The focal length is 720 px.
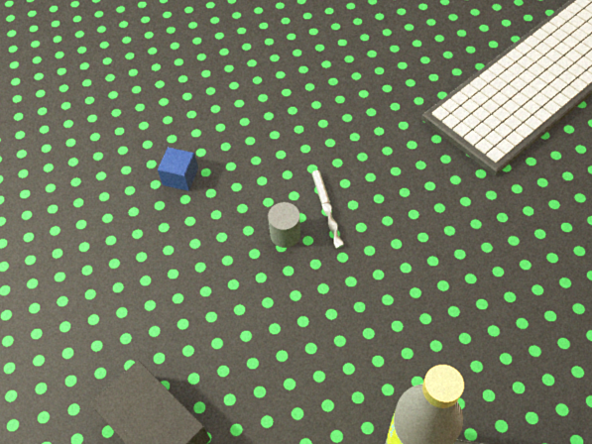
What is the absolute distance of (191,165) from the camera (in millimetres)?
937

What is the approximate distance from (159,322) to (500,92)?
0.555m

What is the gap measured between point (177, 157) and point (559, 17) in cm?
59.7

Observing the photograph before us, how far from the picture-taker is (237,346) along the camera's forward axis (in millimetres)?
836

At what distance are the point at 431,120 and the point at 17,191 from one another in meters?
0.570

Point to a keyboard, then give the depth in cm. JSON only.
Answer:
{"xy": [539, 79], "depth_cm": 100.5}

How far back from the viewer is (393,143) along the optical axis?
979 millimetres

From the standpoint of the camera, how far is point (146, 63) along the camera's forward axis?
1.070 meters

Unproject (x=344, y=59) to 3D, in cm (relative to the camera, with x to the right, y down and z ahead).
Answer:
(7.1, -23.8, 106.0)

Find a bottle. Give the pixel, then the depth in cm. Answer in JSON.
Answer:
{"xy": [425, 424], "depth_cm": 61.5}

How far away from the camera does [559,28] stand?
105.7 centimetres

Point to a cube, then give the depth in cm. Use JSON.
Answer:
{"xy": [177, 168], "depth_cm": 92.3}

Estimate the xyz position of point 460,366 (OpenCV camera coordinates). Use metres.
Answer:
(0.186, 0.163, 0.816)

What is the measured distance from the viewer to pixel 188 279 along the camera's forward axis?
883mm

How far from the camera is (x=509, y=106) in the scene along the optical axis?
983mm

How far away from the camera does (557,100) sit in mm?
985
